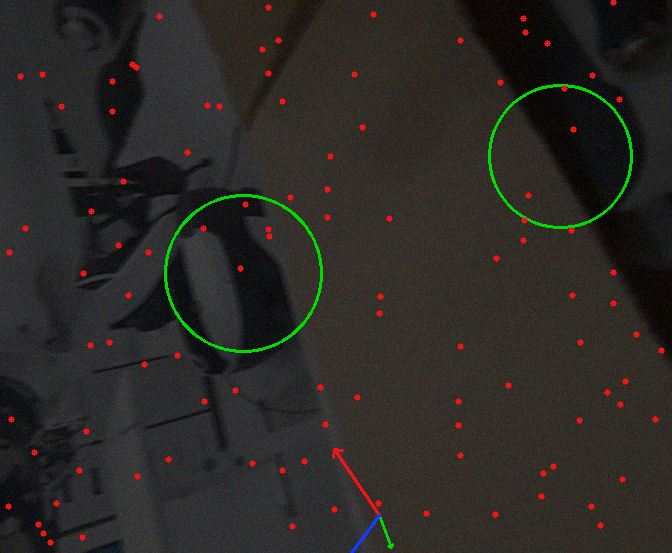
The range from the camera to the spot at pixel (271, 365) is 83 inches.
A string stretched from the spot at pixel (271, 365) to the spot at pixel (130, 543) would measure 30 inches.
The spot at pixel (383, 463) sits 6 inches from the camera.
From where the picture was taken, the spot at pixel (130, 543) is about 62 inches away.
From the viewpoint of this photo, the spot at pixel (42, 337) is 15 inches away.
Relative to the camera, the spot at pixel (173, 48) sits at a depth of 105 inches.
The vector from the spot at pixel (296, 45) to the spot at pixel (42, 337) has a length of 12 inches.
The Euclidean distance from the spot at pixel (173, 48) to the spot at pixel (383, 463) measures 118 inches.
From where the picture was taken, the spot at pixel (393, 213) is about 6 inches away.
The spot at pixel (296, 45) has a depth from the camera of 7 inches.
